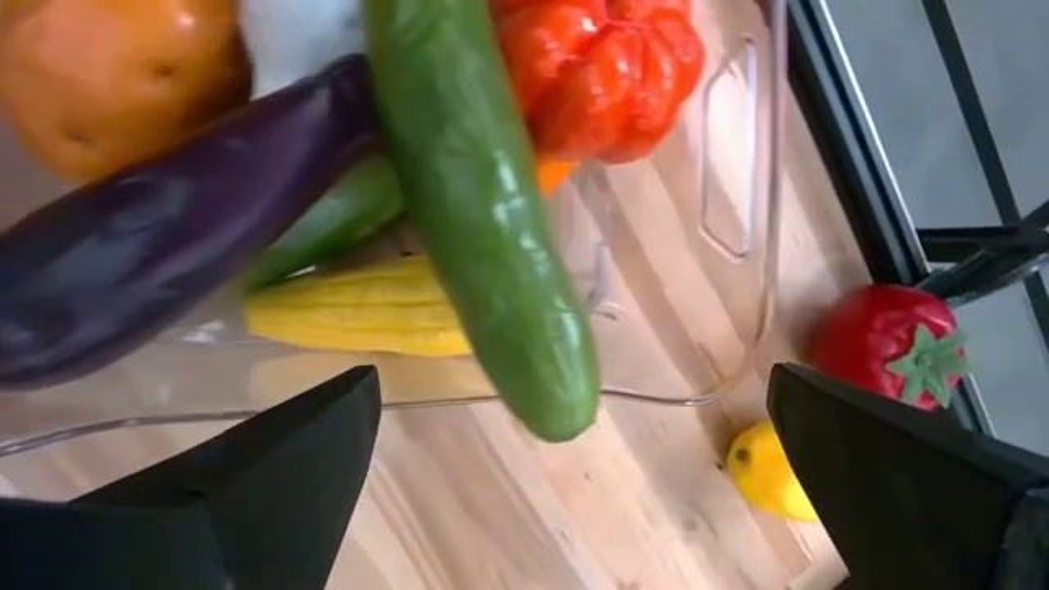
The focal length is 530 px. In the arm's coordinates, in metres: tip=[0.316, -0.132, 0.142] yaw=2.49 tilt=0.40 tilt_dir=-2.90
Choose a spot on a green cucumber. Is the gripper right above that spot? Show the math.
Green cucumber: pixel (484, 213)
Where the gripper would land: (531, 356)
Offset right in the picture ≈ -0.013 m
Offset up in the picture ≈ 0.040 m
Picture right, in the arm's axes = (cos(yaw), sin(yaw)) = (cos(2.49), sin(2.49)) = (-0.795, 0.606)
Picture up, in the arm's axes = (-sin(yaw), cos(yaw)) = (-0.606, -0.795)
Move = offset right × picture right + offset up × picture up = -0.013 × (-0.795, 0.606) + 0.040 × (-0.606, -0.795) = (-0.014, -0.040) m
Goal = tip + move = (0.316, -0.132) + (-0.014, -0.040) = (0.302, -0.172) m
Length of the move = √((-0.014)² + (-0.040)²) = 0.042 m
Lined up (within 0.02 m)? 0.042 ≥ 0.02, so no
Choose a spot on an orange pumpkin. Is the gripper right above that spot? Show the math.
Orange pumpkin: pixel (123, 69)
Where the gripper would land: (531, 356)
Offset right in the picture ≈ -0.117 m
Offset up in the picture ≈ 0.086 m
Picture right, in the arm's axes = (cos(yaw), sin(yaw)) = (cos(2.49), sin(2.49)) = (-0.795, 0.606)
Picture up, in the arm's axes = (-sin(yaw), cos(yaw)) = (-0.606, -0.795)
Move = offset right × picture right + offset up × picture up = -0.117 × (-0.795, 0.606) + 0.086 × (-0.606, -0.795) = (0.041, -0.139) m
Goal = tip + move = (0.316, -0.132) + (0.041, -0.139) = (0.357, -0.271) m
Length of the move = √(0.041² + (-0.139)²) = 0.145 m
Lined up (within 0.02 m)? 0.145 ≥ 0.02, so no
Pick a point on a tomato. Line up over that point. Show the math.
Tomato: pixel (894, 343)
Where the gripper would land: (531, 356)
Offset right in the picture ≈ 0.200 m
Offset up in the picture ≈ -0.012 m, after correcting for the viewing angle (in raw pixels, the point is above the landing spot)
Picture right, in the arm's axes = (cos(yaw), sin(yaw)) = (cos(2.49), sin(2.49)) = (-0.795, 0.606)
Picture up, in the arm's axes = (-sin(yaw), cos(yaw)) = (-0.606, -0.795)
Move = offset right × picture right + offset up × picture up = 0.200 × (-0.795, 0.606) + (-0.012) × (-0.606, -0.795) = (-0.152, 0.131) m
Goal = tip + move = (0.316, -0.132) + (-0.152, 0.131) = (0.164, -0.001) m
Length of the move = √((-0.152)² + 0.131²) = 0.201 m
Lined up to begin with (within 0.02 m)? 0.201 ≥ 0.02, so no
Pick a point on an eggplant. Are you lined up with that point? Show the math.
Eggplant: pixel (148, 246)
Where the gripper would land: (531, 356)
Offset right in the picture ≈ -0.104 m
Offset up in the picture ≈ 0.031 m
Picture right, in the arm's axes = (cos(yaw), sin(yaw)) = (cos(2.49), sin(2.49)) = (-0.795, 0.606)
Picture up, in the arm's axes = (-sin(yaw), cos(yaw)) = (-0.606, -0.795)
Move = offset right × picture right + offset up × picture up = -0.104 × (-0.795, 0.606) + 0.031 × (-0.606, -0.795) = (0.064, -0.088) m
Goal = tip + move = (0.316, -0.132) + (0.064, -0.088) = (0.380, -0.220) m
Length of the move = √(0.064² + (-0.088)²) = 0.109 m
Lined up (within 0.02 m)? 0.109 ≥ 0.02, so no
